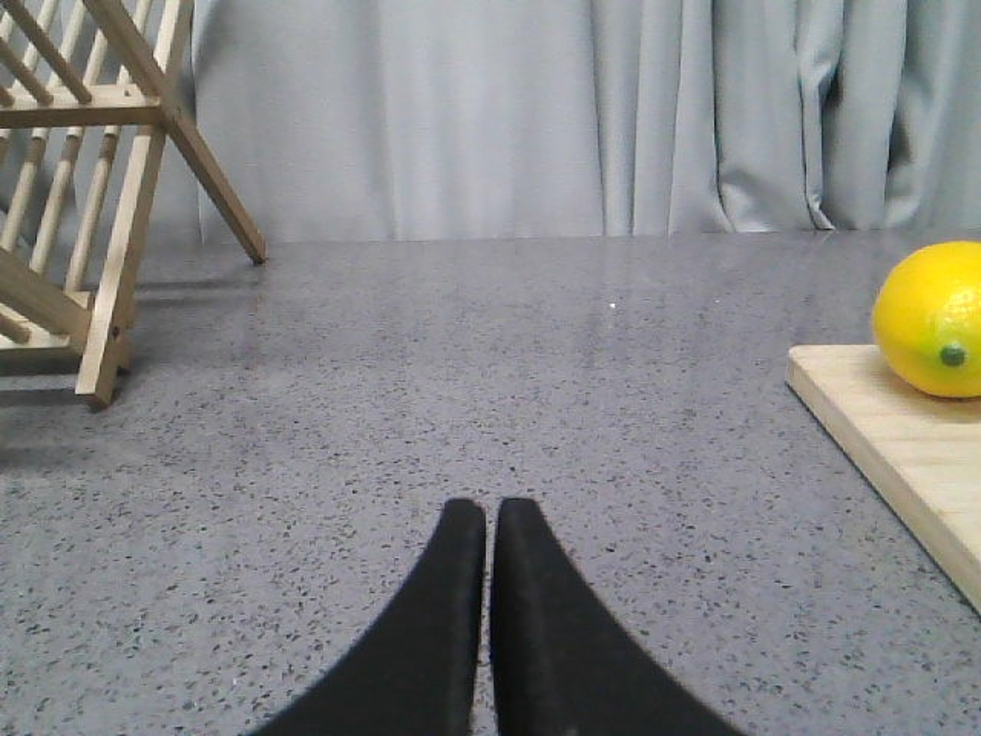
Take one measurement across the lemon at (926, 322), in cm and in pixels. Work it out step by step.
Physical size ≈ 6.4 cm
Edge pixels: (926, 247), (926, 393)
Apparent size = 393 − 247 = 146 px
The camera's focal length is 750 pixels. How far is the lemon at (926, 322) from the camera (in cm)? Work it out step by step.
Distance = focal length × physical size ÷ apparent size = 750 × 6.4 ÷ 146 = 32.9 cm
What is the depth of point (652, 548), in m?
0.267
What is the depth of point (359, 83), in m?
0.656
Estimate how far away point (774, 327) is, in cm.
46.6
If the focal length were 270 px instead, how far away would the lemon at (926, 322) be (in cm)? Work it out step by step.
Distance = focal length × physical size ÷ apparent size = 270 × 6.4 ÷ 146 = 11.8 cm
